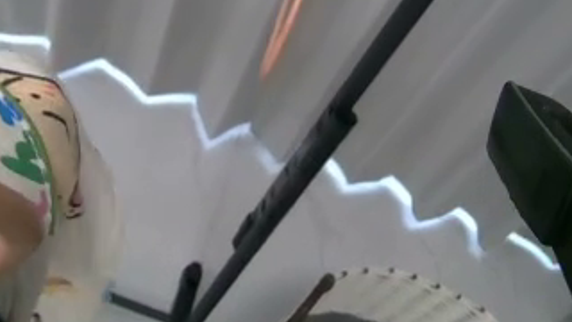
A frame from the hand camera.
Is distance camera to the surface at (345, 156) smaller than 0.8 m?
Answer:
no
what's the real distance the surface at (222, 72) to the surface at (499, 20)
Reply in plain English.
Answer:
Roughly 0.58 m.
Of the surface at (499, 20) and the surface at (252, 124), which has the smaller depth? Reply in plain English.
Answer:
Looks like the surface at (499, 20).
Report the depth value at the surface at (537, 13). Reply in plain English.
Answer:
Maybe 1.10 m.
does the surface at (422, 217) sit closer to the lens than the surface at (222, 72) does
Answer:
no
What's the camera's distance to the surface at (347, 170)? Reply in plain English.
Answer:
1.49 m or so.
